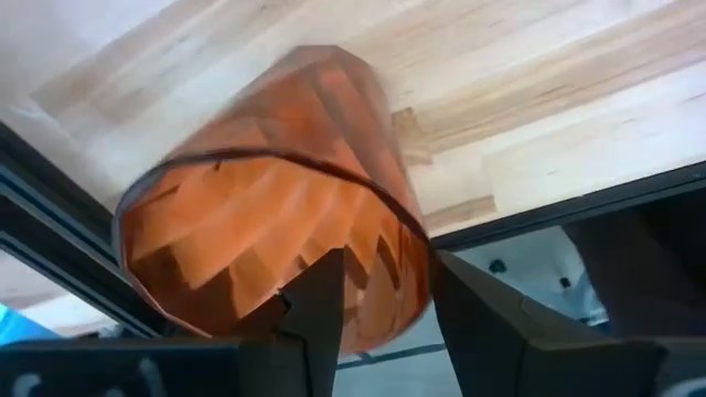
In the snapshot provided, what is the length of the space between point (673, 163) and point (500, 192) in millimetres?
99

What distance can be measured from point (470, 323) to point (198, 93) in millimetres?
182

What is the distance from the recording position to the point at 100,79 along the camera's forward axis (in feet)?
0.617

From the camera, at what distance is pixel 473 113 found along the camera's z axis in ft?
0.645

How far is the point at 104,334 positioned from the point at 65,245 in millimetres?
149

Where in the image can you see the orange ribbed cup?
(265, 189)

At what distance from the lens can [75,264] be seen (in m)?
0.269

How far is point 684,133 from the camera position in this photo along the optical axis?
0.199 metres

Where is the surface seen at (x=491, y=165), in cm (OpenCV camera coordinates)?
(8.4, -2.3, 22.0)

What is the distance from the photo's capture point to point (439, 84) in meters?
0.186

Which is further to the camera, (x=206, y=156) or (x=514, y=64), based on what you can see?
(x=514, y=64)

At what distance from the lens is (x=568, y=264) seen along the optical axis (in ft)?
4.582

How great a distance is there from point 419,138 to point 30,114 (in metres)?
0.223

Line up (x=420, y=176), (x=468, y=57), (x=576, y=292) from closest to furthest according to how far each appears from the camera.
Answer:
(x=468, y=57) → (x=420, y=176) → (x=576, y=292)

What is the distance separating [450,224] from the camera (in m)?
0.253

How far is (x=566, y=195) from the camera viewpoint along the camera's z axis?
0.231m

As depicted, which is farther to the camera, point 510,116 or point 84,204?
point 84,204

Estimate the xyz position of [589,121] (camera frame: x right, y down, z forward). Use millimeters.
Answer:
(130, -45, 198)
